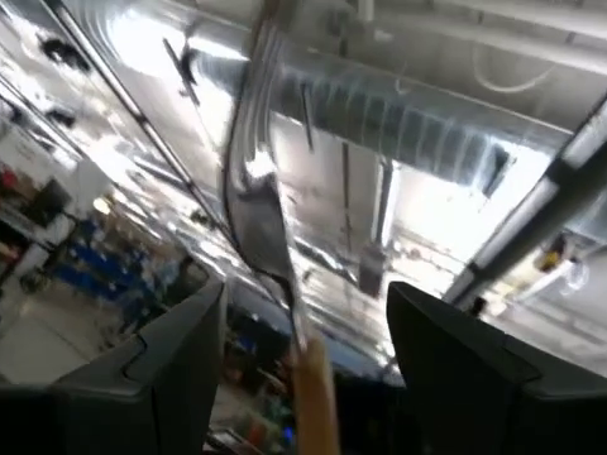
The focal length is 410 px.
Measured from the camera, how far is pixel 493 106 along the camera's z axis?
232.3 cm

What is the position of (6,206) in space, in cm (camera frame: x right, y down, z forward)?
(-265.5, -18.7, 345.4)

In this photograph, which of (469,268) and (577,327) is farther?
(577,327)

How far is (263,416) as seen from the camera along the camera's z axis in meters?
1.976

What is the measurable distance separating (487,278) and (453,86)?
3.889 feet

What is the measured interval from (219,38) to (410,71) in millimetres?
1257

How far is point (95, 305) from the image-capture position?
18.663 feet

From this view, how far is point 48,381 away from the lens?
3.554m

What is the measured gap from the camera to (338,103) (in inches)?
102.92

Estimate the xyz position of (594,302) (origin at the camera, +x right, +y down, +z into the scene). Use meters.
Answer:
(2.483, 0.645, 3.647)

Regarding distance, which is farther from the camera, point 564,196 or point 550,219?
point 550,219

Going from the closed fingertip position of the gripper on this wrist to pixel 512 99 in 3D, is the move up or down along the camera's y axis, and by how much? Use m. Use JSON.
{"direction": "up", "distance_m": 0.700}

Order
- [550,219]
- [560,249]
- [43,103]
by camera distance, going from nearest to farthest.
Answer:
[550,219] < [560,249] < [43,103]

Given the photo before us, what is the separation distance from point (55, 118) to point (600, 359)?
6521 mm

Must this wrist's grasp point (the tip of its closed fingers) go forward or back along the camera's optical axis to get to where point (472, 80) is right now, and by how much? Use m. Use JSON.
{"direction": "forward", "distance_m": 2.167}

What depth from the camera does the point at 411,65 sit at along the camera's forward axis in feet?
7.871

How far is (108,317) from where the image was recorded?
18.683 feet

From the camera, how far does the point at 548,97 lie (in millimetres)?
2139

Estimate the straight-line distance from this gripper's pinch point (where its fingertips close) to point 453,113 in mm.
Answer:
2449

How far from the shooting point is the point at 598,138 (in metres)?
1.411

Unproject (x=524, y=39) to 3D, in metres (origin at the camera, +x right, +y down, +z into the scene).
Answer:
(1.003, -0.858, 1.935)

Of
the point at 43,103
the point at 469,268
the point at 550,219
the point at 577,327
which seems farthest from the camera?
the point at 43,103

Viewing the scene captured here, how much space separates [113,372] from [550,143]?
8.397 ft

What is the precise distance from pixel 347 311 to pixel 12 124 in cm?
470.3

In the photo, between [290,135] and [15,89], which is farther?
[15,89]

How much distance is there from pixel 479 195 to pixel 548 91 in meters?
0.733

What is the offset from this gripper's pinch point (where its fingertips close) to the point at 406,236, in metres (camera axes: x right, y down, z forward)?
(1.002, 0.074, 4.003)
